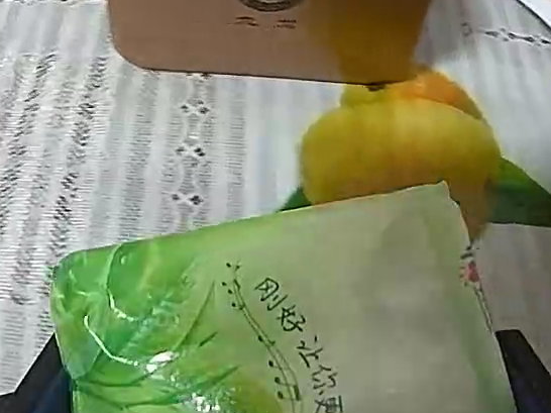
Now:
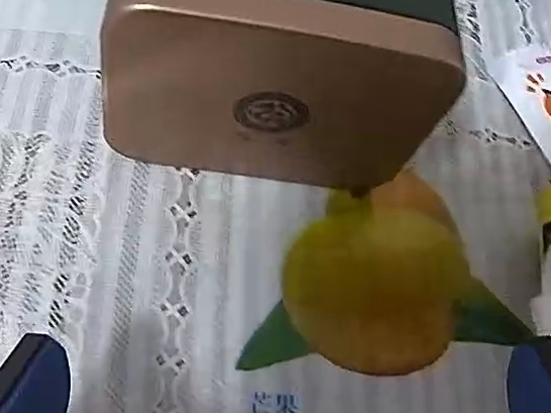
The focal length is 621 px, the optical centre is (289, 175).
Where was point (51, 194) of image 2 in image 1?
[62, 103]
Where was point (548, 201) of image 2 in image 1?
out of view
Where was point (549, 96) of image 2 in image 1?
out of view
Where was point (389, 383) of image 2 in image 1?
hidden
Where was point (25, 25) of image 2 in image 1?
out of view
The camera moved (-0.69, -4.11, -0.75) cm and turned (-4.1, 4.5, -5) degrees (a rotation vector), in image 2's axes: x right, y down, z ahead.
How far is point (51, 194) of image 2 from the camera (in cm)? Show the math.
Same point in image 1: (62, 103)
Lens distortion: too large to triangulate
Depth ≈ 15.6 cm
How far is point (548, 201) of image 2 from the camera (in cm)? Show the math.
Same point in image 1: out of view, so can't triangulate
Depth ≈ 17.0 cm
